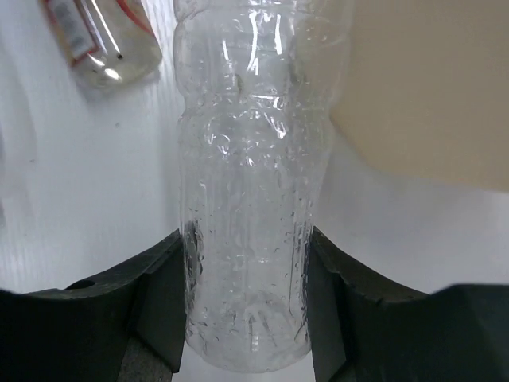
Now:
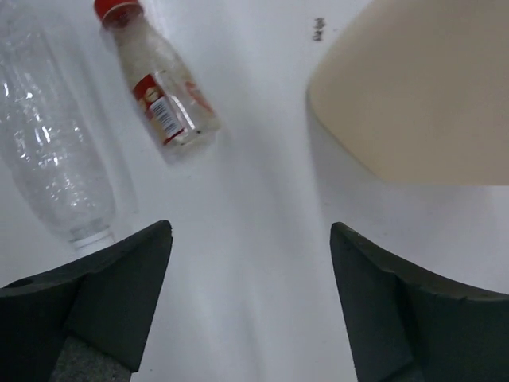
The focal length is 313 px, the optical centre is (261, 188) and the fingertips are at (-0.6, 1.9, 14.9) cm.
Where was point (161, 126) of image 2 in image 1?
[65, 38]
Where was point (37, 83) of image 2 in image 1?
out of view
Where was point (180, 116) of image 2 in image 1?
[94, 27]
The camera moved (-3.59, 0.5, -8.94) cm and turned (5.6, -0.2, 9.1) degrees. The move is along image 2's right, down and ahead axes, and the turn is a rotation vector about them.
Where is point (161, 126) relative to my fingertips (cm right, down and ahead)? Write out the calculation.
Match in image 1: (65, 38)
Lens distortion: small
Without the rotation = (65, 38) rotated by (-5.6, 0.2, -9.1) degrees = (55, 105)
Parallax in x = 55 - 161 = -106 px
Pixels from centre = 55 - 261 = -206 px
Depth = (focal length * move right - pixels from centre * move ahead) / parallax = (313 * (-3.59) - (-206) * (-8.94)) / (-106) = (-1123.67 - 1841.64) / (-106) = -2965.31 / (-106) = 28.0 cm
Right of the camera = (x - centre x) * depth / focal length = (161 - 261) * 28.0 / 313 = -8.9 cm
Down from the camera = (y - centre y) * depth / focal length = (126 - 188) * 28.0 / 313 = -5.5 cm
From the fingertips = (right, down, depth) - fingertips = (-8.9, -5.5, 28.0) - (-0.6, 1.9, 14.9) = (-8.3, -7.4, 13.1) cm
Between the fingers? no
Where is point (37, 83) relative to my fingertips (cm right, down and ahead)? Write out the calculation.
Match in image 1: out of view, so can't triangulate
Depth by eye: about 27.7 cm
Right of the camera: about -20.1 cm
Down from the camera: about -9.5 cm
From the fingertips = (right, down, depth) - fingertips = (-20.1, -9.5, 27.7) - (-0.6, 1.9, 14.9) = (-19.5, -11.4, 12.8) cm
Between the fingers? no
